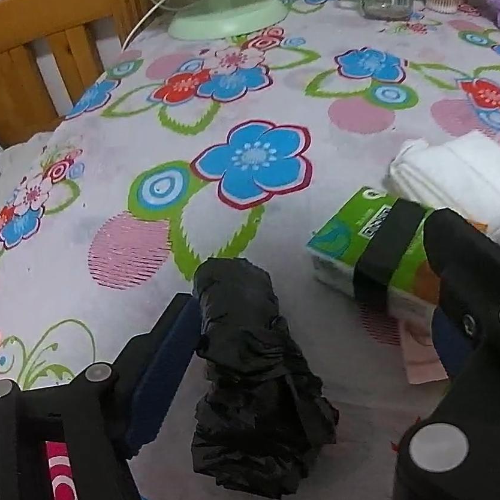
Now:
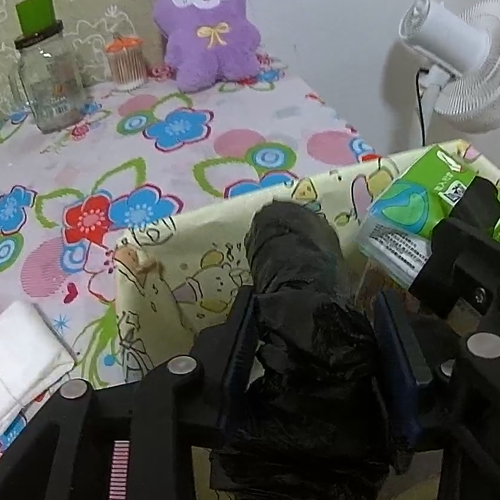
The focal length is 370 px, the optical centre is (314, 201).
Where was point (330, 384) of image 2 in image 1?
moved
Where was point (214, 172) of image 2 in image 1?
out of view
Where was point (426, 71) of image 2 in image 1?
out of view
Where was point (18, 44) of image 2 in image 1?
out of view
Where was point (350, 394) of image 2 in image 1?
moved
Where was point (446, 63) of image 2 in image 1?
out of view
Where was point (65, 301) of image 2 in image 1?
out of view
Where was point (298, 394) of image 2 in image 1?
moved
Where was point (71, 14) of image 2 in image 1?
out of view
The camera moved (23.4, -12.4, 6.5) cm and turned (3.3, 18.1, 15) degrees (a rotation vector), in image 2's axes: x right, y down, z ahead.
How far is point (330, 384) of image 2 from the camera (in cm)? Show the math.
Match in image 1: it moved, so can't triangulate
Depth ≈ 7.7 cm
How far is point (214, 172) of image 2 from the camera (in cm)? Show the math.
Match in image 1: out of view, so can't triangulate
Depth ≈ 33.6 cm
